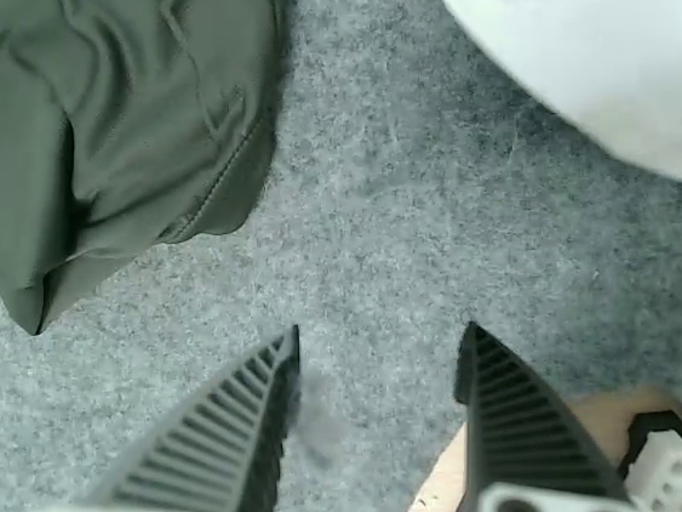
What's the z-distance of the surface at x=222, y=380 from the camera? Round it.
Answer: about 4 in
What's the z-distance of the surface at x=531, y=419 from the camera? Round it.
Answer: about 4 in
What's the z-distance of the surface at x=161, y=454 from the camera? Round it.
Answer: about 3 in
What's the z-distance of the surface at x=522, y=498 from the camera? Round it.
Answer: about 3 in
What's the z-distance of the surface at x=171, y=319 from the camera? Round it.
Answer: about 10 in
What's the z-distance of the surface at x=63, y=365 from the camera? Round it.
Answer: about 10 in
